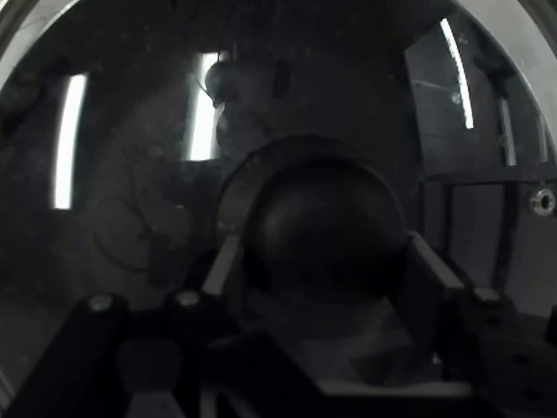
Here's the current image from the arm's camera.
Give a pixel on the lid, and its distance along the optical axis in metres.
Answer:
(127, 188), 0.205m
